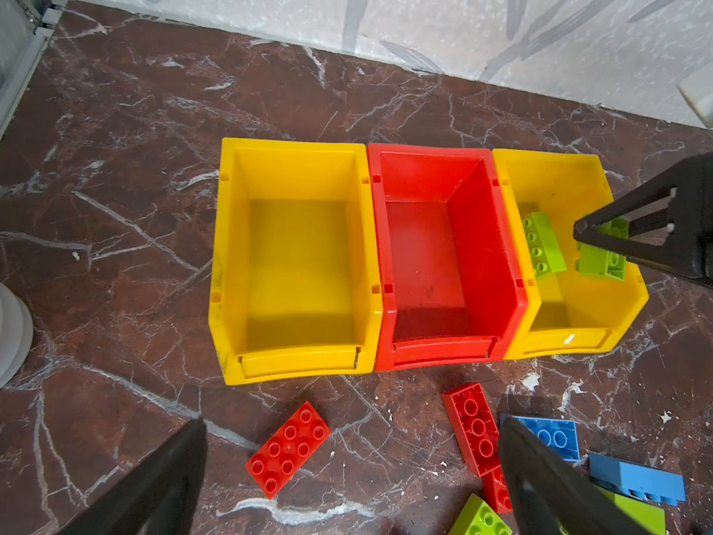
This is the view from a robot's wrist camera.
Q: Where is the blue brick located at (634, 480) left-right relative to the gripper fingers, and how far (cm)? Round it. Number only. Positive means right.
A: 25
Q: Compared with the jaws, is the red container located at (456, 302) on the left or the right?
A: right
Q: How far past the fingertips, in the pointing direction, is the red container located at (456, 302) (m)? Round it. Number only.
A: 0.20
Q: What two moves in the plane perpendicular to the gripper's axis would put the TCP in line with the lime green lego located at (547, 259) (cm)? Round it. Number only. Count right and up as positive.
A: (21, -5)
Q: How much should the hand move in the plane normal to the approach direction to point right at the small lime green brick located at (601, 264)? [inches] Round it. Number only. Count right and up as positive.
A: (9, -1)
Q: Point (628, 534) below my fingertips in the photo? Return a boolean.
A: true
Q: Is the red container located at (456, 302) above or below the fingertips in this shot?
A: above
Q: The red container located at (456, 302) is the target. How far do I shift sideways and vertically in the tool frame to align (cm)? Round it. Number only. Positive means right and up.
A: (11, -9)
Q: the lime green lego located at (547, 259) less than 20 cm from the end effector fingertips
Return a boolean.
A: false
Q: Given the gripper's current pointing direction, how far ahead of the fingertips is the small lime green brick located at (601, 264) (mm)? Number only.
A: 171
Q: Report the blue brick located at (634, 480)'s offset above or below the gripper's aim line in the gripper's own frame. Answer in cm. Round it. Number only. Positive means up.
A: -19
